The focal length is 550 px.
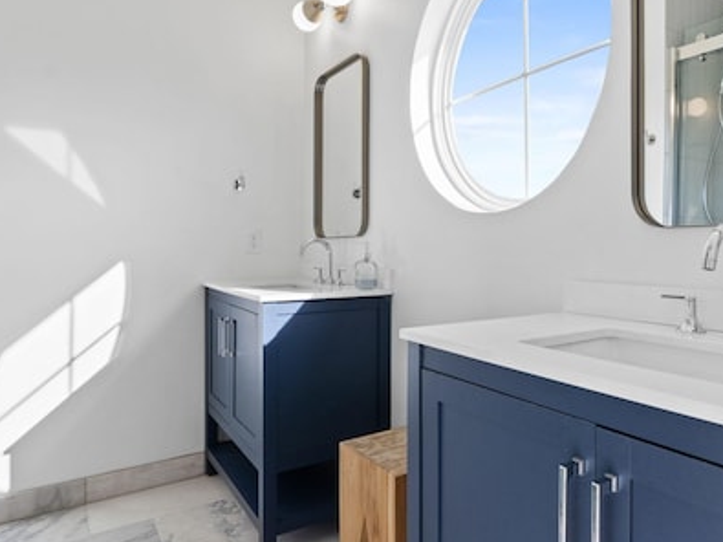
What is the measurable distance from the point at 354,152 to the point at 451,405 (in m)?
1.68

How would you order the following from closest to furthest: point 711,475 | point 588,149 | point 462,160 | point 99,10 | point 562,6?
point 711,475 → point 588,149 → point 562,6 → point 462,160 → point 99,10

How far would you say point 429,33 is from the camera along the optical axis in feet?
6.84

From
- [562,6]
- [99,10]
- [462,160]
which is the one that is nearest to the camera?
[562,6]

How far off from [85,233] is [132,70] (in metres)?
0.79

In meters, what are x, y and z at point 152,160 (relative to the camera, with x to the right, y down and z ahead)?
(-0.97, -0.53, 2.76)

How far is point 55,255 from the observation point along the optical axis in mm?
2598

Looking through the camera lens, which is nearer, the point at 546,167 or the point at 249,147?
the point at 546,167

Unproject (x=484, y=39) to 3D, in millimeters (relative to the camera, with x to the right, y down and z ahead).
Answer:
(488, -915, 2080)

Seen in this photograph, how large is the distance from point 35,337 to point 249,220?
1042 millimetres

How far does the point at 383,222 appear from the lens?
235 cm

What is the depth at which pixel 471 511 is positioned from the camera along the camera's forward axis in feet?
3.61

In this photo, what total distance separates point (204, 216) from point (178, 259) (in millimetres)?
239

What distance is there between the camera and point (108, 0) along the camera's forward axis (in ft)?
8.73

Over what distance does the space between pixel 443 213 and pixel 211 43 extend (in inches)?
65.2

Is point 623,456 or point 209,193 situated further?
point 209,193

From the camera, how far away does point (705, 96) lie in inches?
44.8

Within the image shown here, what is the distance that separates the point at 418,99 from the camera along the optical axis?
7.06ft

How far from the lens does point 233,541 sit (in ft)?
7.25

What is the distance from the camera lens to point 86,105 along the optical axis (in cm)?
263

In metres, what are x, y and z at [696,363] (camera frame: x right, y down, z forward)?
(0.69, 0.19, 1.04)

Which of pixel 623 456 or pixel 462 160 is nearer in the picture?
pixel 623 456

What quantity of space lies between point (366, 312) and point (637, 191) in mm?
1215
